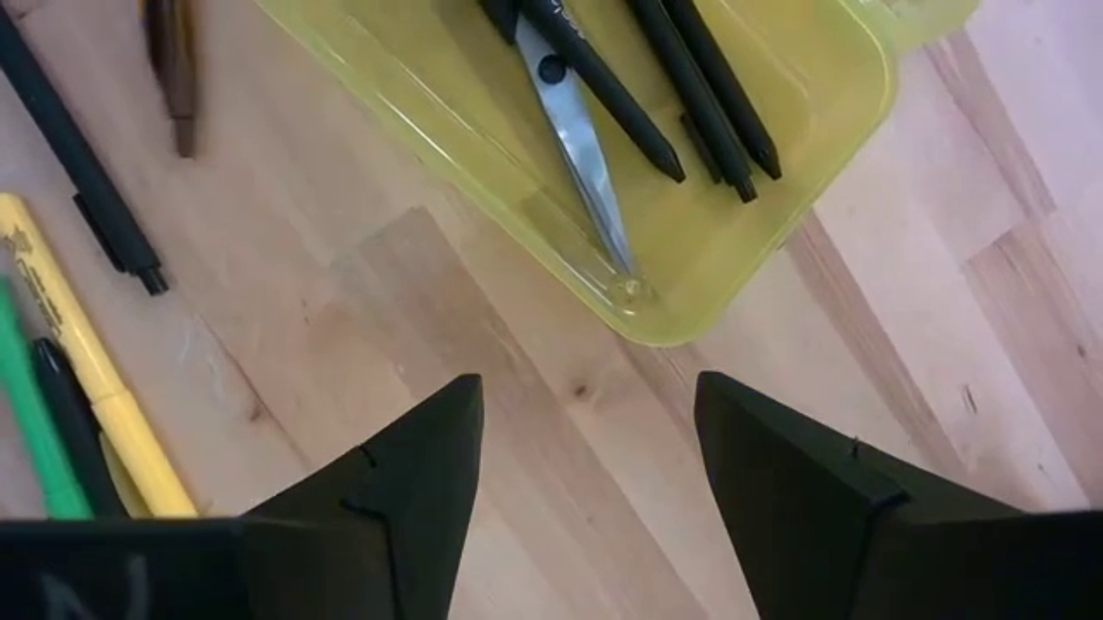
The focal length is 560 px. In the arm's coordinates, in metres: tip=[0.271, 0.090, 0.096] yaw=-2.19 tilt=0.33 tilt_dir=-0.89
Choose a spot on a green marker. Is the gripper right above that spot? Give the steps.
Green marker: pixel (66, 502)
Spot straight below the gripper: (552, 347)
Offset right in the picture ≈ -0.168 m
Offset up in the picture ≈ -0.051 m
Picture right, in the arm's axes = (cos(yaw), sin(yaw)) = (cos(-2.19), sin(-2.19)) = (-0.580, -0.814)
Picture up, in the arm's axes = (-sin(yaw), cos(yaw)) = (0.814, -0.580)
Move = offset right × picture right + offset up × picture up = -0.168 × (-0.580, -0.814) + (-0.051) × (0.814, -0.580) = (0.056, 0.166) m
Target = tip + move = (0.271, 0.090) + (0.056, 0.166) = (0.327, 0.256) m
Length of the move = √(0.056² + 0.166²) = 0.175 m
Lined up (within 0.02 m)? 0.175 ≥ 0.02, so no
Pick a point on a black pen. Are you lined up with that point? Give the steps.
Black pen: pixel (717, 78)
Spot straight below the gripper: (552, 347)
Offset right in the picture ≈ 0.063 m
Offset up in the picture ≈ 0.104 m
Picture right, in the arm's axes = (cos(yaw), sin(yaw)) = (cos(-2.19), sin(-2.19)) = (-0.580, -0.814)
Picture up, in the arm's axes = (-sin(yaw), cos(yaw)) = (0.814, -0.580)
Move = offset right × picture right + offset up × picture up = 0.063 × (-0.580, -0.814) + 0.104 × (0.814, -0.580) = (0.048, -0.112) m
Target = tip + move = (0.271, 0.090) + (0.048, -0.112) = (0.319, -0.022) m
Length of the move = √(0.048² + (-0.112)²) = 0.122 m
Lined up (within 0.02 m)? 0.122 ≥ 0.02, so no
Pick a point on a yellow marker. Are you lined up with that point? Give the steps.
Yellow marker: pixel (128, 431)
Spot straight below the gripper: (552, 347)
Offset right in the picture ≈ -0.150 m
Offset up in the picture ≈ -0.028 m
Picture right, in the arm's axes = (cos(yaw), sin(yaw)) = (cos(-2.19), sin(-2.19)) = (-0.580, -0.814)
Picture up, in the arm's axes = (-sin(yaw), cos(yaw)) = (0.814, -0.580)
Move = offset right × picture right + offset up × picture up = -0.150 × (-0.580, -0.814) + (-0.028) × (0.814, -0.580) = (0.064, 0.138) m
Target = tip + move = (0.271, 0.090) + (0.064, 0.138) = (0.335, 0.228) m
Length of the move = √(0.064² + 0.138²) = 0.152 m
Lined up (within 0.02 m)? 0.152 ≥ 0.02, so no
